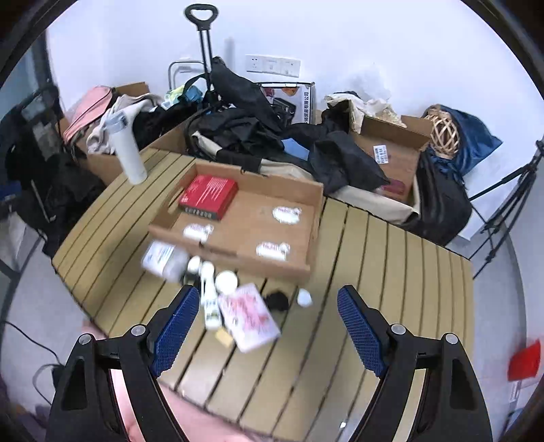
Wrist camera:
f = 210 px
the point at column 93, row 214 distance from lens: 45.1 centimetres
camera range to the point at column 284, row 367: 29.0 centimetres
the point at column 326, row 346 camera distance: 31.1 centimetres
